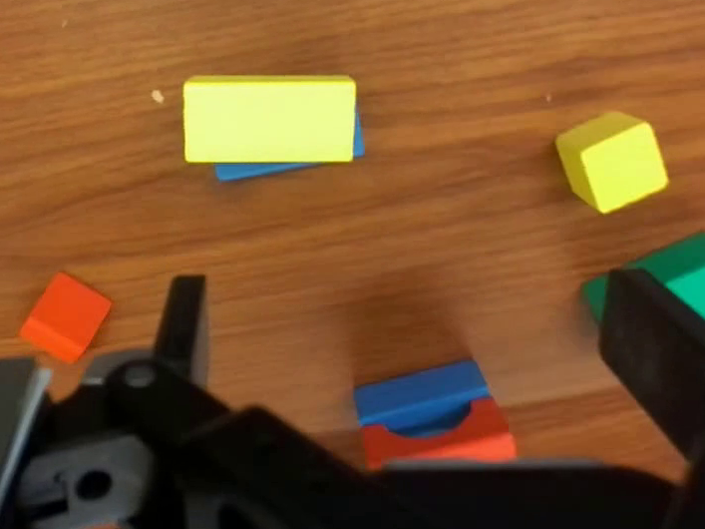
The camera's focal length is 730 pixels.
**I'm wondering whether the yellow block at (256, 118) is less wide than 2 cm.**
No

**Could you tell me how long the yellow block at (256, 118) is in the real world? (Unit: centimetres)**
6.2 cm

